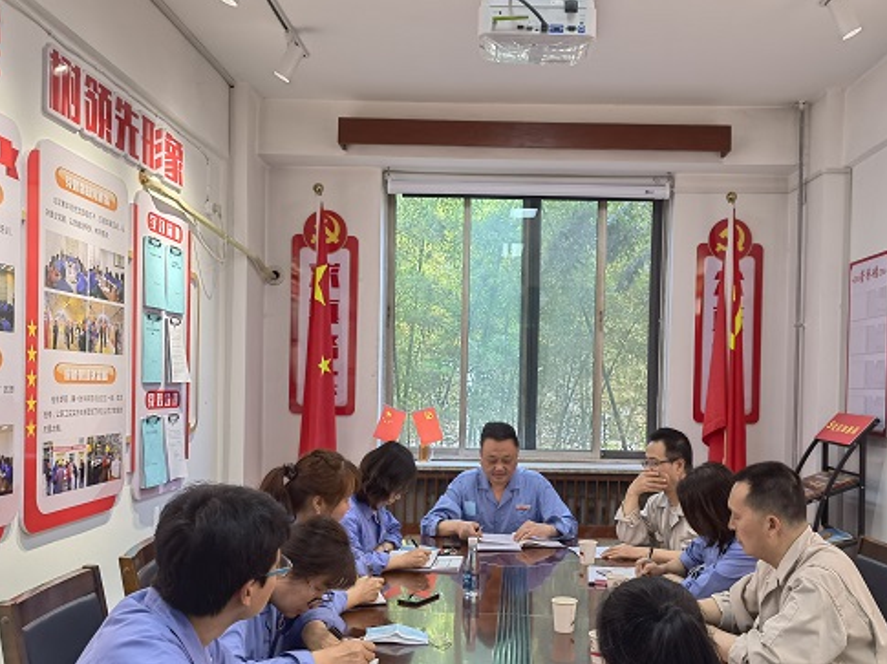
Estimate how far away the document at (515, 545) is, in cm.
354.5
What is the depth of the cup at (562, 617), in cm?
239.8
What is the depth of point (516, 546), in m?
3.532
